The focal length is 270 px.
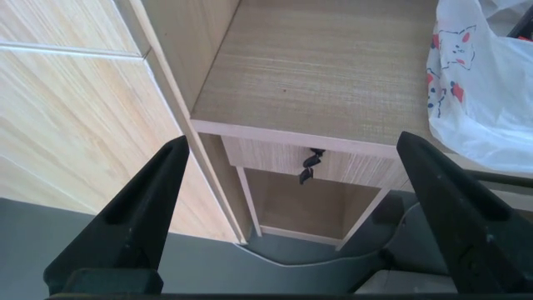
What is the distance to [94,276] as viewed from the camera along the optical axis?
6.5 cm

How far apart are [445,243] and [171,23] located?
0.275m

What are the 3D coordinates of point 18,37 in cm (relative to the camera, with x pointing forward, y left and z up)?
(24.0, 22.0, 10.6)

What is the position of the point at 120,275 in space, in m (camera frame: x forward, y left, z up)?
(0.066, 0.035, -0.029)

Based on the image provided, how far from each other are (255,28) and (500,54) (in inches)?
11.86

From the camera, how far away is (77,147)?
1.365 ft

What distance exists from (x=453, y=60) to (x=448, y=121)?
7.3 cm

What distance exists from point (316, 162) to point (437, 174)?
0.252 metres

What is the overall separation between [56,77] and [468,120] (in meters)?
0.412

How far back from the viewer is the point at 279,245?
0.846 metres

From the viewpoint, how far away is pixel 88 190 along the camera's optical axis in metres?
0.594

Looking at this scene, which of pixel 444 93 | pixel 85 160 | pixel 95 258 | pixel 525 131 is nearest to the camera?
pixel 95 258

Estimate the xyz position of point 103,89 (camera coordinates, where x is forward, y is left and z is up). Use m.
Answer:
(0.283, 0.171, 0.071)

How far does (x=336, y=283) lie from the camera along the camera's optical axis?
2.584 ft

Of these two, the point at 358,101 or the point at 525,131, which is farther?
the point at 358,101

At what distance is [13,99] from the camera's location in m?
0.329

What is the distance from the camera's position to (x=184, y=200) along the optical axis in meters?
0.539

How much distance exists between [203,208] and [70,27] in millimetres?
403

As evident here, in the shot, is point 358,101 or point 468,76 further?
point 358,101

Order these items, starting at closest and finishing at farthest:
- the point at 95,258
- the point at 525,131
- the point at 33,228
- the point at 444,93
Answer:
the point at 95,258 < the point at 525,131 < the point at 444,93 < the point at 33,228

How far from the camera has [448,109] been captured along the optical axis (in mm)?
273

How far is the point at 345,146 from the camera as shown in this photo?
0.310m

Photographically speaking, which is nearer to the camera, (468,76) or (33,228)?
(468,76)
